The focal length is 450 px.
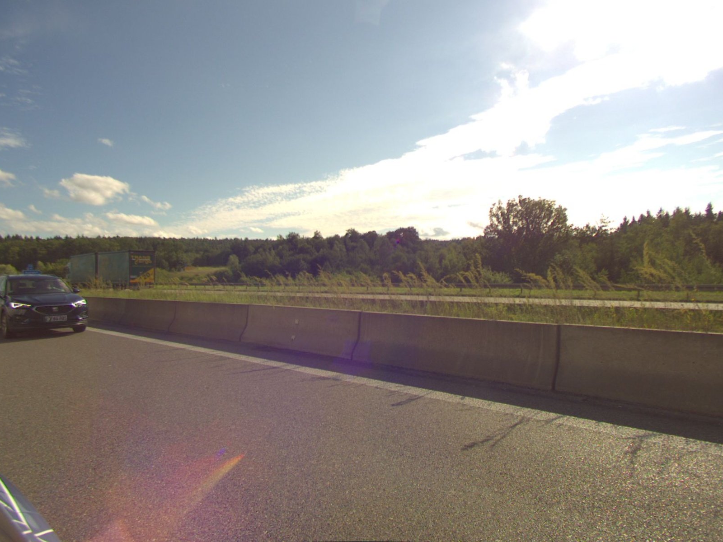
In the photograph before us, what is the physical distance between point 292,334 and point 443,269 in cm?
6626

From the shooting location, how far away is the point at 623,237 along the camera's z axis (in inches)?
2402

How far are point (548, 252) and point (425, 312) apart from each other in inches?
2476

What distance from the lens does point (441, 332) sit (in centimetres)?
704

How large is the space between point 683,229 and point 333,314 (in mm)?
71243

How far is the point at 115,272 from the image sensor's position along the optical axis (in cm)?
4524

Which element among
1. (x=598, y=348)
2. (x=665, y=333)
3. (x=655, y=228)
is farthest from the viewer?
(x=655, y=228)

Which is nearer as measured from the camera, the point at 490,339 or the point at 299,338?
the point at 490,339

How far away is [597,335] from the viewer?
5562mm

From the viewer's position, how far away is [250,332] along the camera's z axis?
1018cm

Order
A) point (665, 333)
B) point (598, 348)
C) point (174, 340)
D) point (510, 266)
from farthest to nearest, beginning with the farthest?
point (510, 266)
point (174, 340)
point (598, 348)
point (665, 333)

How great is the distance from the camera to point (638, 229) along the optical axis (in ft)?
200

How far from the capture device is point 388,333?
773 cm

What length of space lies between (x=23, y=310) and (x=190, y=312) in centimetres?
437

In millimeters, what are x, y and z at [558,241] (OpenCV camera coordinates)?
(30067, -4337, 68403)

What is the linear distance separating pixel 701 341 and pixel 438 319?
3.31 metres

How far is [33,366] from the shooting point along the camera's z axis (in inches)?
309

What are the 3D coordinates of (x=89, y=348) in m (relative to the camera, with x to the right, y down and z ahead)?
(-5.88, 1.62, 9.78)

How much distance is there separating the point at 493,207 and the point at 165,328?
65.5 meters

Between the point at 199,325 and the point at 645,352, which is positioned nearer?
the point at 645,352

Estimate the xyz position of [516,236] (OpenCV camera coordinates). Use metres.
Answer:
(21.95, -4.74, 63.54)

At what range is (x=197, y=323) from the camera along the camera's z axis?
1190 cm
